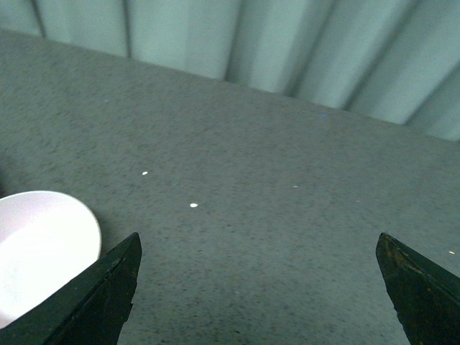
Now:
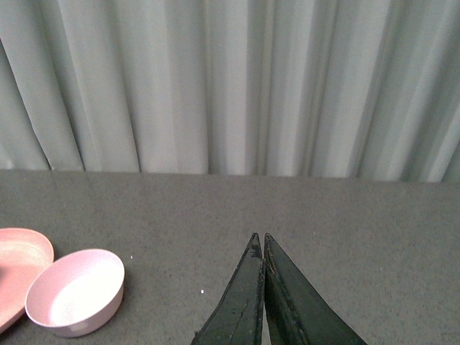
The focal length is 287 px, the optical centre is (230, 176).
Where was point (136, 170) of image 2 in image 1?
[122, 54]
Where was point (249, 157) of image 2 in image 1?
[286, 70]
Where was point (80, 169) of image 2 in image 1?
[36, 34]
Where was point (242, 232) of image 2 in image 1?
[268, 184]
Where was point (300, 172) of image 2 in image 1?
[343, 104]
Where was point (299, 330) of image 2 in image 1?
on the gripper
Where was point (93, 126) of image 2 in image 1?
out of view
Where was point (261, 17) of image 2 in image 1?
out of view
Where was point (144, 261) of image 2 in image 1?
[129, 208]
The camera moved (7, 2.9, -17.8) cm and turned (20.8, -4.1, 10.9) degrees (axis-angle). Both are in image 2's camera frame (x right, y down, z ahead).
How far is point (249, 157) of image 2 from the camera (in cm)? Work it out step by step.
Match in image 1: (286, 70)
Lens distortion: small
With the camera's turn undone = (286, 70) rotated by (-20.8, 4.1, -10.9) degrees = (293, 167)
Parallax in x = 293 - 249 = 44 px
Pixels from centre = 293 - 230 = 63 px
Depth = (focal length * move right - pixels from centre * move ahead) / parallax = (287 * 7 - 63 * (-17.8)) / 44 = (2009 - (-1121.4)) / 44 = 3130.4 / 44 = 71.1 cm
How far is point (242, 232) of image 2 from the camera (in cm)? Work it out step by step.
Match in image 1: (268, 184)
Lens distortion: small
With the camera's turn undone = (268, 184) rotated by (-20.8, 4.1, -10.9) degrees = (304, 284)
Parallax in x = 304 - 242 = 62 px
Pixels from centre = 304 - 230 = 74 px
Depth = (focal length * move right - pixels from centre * move ahead) / parallax = (287 * 7 - 74 * (-17.8)) / 62 = (2009 - (-1317.2)) / 62 = 3326.2 / 62 = 53.6 cm
